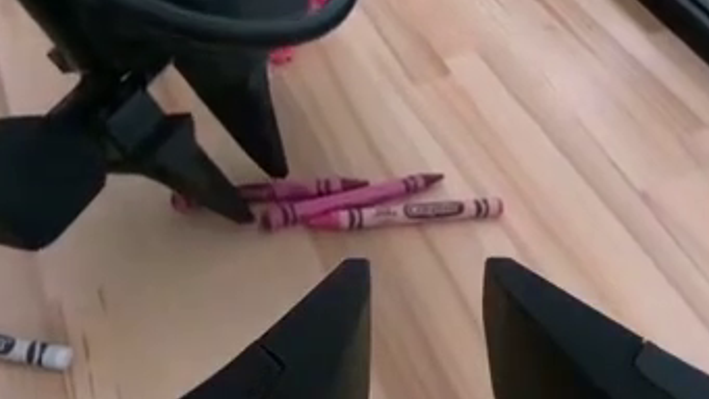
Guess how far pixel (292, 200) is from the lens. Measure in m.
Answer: I'd say 0.315 m.
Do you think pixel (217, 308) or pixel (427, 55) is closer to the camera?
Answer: It's pixel (217, 308).
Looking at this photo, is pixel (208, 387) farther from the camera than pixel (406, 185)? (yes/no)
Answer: no
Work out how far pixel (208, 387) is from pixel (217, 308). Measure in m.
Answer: Best guess: 0.223 m.
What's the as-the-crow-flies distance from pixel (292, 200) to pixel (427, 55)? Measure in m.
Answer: Around 0.133 m, point to point.
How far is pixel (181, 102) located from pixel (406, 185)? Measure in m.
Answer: Estimated: 0.126 m.
